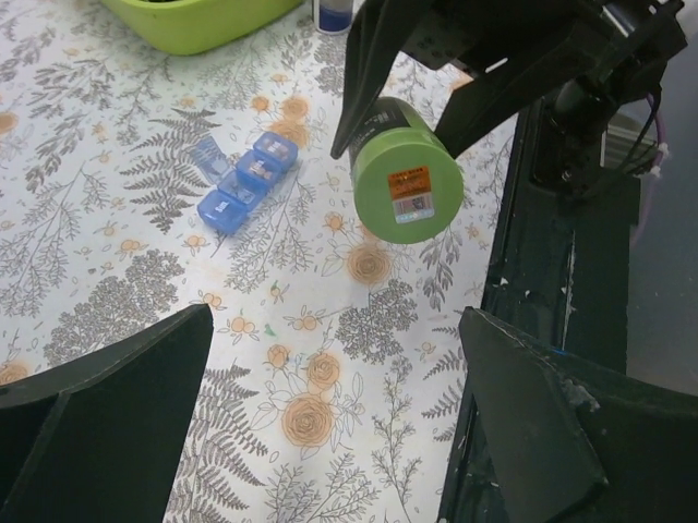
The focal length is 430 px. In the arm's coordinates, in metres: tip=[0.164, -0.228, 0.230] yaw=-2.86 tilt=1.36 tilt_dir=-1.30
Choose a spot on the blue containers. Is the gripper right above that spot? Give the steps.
Blue containers: pixel (249, 181)
Where the gripper would land: (324, 412)
Error right in the picture ≈ -0.077 m
Error up in the picture ≈ 0.205 m
Picture right, in the arm's axes = (cos(yaw), sin(yaw)) = (cos(-2.86), sin(-2.86)) = (-0.961, -0.278)
Picture up, in the arm's axes = (-sin(yaw), cos(yaw)) = (0.278, -0.961)
Move = error right * picture right + error up * picture up = -0.077 * (-0.961, -0.278) + 0.205 * (0.278, -0.961) = (0.131, -0.176) m
Target = tip + move = (0.164, -0.228) + (0.131, -0.176) = (0.295, -0.404) m
Length of the move = sqrt(0.131^2 + (-0.176)^2) = 0.219 m
Lined up (within 0.02 m)? 0.219 >= 0.02, so no
